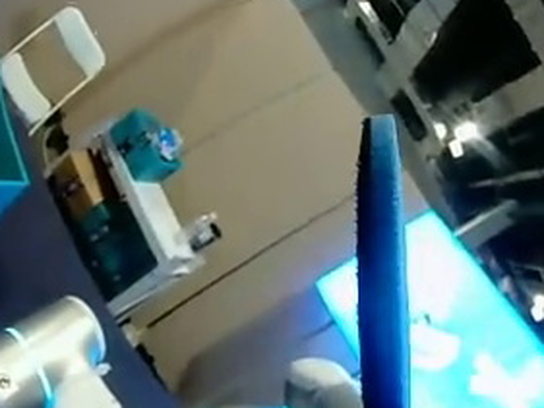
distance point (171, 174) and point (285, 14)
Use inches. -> 50.9
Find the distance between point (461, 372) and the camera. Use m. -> 1.307
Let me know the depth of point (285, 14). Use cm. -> 254.6
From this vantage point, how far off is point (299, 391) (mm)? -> 582
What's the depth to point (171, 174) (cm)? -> 215.2
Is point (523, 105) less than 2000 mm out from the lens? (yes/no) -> No
